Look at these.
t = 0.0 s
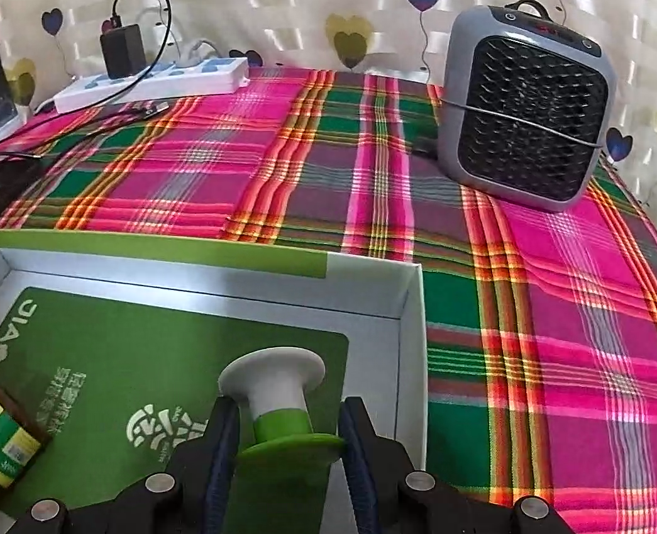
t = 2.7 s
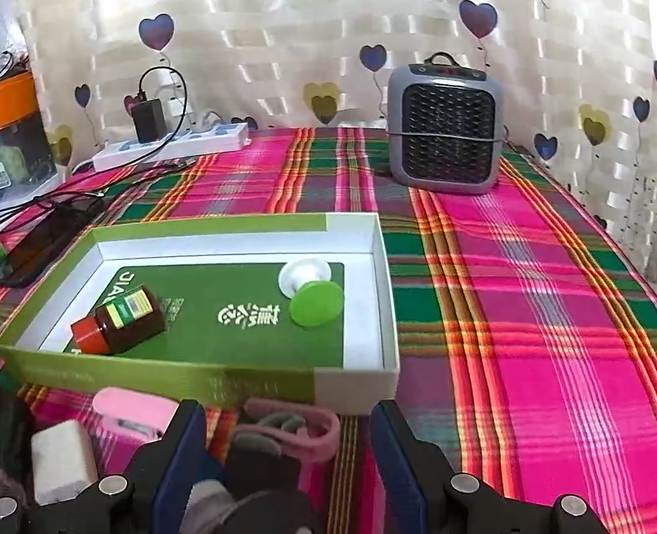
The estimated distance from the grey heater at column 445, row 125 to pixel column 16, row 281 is 435 millimeters.
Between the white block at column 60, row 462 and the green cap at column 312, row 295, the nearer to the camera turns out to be the white block.
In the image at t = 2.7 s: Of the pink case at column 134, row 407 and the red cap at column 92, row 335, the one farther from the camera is the red cap.
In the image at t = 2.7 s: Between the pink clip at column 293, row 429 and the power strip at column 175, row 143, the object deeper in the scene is the power strip.
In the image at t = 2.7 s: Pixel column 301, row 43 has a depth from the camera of 531 millimeters.
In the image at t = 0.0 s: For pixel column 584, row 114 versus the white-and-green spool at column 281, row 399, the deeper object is pixel column 584, row 114.
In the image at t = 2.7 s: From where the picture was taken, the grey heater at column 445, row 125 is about 347 millimeters away.
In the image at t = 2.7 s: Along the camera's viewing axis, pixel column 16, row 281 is 277 millimeters out.
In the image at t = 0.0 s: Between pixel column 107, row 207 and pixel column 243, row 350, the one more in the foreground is pixel column 243, row 350.
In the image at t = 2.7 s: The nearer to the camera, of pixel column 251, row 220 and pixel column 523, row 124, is pixel column 251, row 220.
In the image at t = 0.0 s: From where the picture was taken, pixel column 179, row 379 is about 143 millimeters away.
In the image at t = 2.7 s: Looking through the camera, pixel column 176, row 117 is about 606 millimeters away.
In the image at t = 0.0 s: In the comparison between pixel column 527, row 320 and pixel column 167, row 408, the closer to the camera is pixel column 167, row 408.
